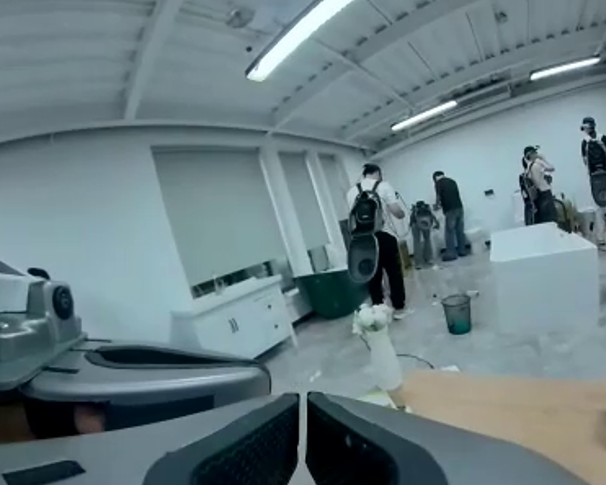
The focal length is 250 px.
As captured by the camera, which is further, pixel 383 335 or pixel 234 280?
pixel 234 280

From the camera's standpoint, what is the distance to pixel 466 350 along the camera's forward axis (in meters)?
1.467

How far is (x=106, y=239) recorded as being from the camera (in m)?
1.888

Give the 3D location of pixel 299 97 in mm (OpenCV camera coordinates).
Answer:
(-40, -1818, 2912)

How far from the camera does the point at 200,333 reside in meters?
1.821

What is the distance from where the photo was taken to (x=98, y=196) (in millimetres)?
1896

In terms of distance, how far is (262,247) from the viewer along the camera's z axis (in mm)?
3234

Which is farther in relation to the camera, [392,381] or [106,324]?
[106,324]

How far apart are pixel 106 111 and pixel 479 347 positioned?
3.743 m

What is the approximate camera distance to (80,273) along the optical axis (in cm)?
167.6

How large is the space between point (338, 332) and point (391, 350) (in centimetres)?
185.4

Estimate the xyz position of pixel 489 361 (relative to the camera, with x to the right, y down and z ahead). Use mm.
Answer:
(1211, 735, 1251)

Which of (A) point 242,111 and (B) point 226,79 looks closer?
(B) point 226,79

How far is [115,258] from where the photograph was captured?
6.245ft

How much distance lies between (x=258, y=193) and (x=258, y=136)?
0.835m

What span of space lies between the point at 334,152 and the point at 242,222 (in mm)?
2434

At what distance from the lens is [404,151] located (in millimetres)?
4929
